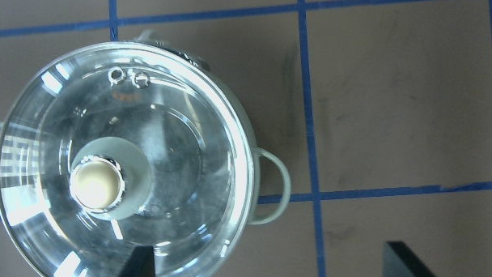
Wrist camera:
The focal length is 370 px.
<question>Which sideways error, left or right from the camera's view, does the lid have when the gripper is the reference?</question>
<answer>left</answer>
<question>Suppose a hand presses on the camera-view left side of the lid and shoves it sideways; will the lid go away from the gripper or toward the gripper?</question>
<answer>toward the gripper</answer>
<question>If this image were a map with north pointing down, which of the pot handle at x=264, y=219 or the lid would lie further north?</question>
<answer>the pot handle</answer>
